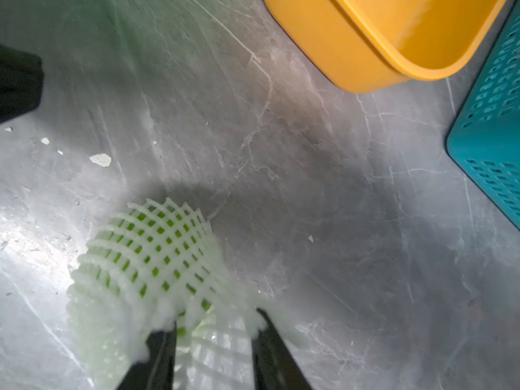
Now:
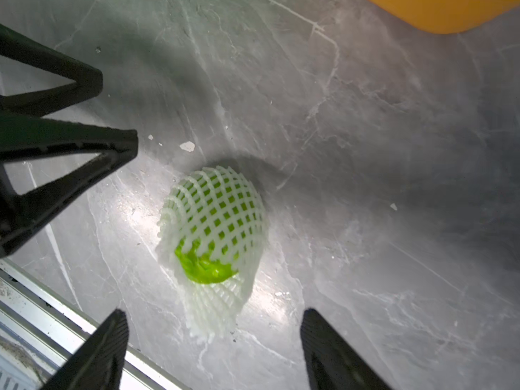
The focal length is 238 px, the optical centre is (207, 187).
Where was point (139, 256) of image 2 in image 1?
[11, 314]
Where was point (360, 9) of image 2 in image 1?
[290, 51]
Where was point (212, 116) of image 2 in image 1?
[138, 127]
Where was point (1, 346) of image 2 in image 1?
out of view
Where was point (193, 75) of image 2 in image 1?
[117, 73]
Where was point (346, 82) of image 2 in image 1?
[277, 116]
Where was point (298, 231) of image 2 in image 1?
[227, 266]
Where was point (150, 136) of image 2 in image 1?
[45, 140]
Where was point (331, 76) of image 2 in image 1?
[264, 108]
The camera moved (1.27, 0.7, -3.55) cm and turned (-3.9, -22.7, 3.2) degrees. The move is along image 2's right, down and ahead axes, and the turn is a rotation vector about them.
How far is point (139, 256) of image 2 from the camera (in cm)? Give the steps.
Match in image 1: (11, 314)
Lens distortion: small, but non-square pixels can throw off triangulation
Depth ≈ 22.9 cm
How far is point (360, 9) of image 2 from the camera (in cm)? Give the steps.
Match in image 1: (290, 51)
Lens distortion: small, but non-square pixels can throw off triangulation
Depth ≈ 18.4 cm
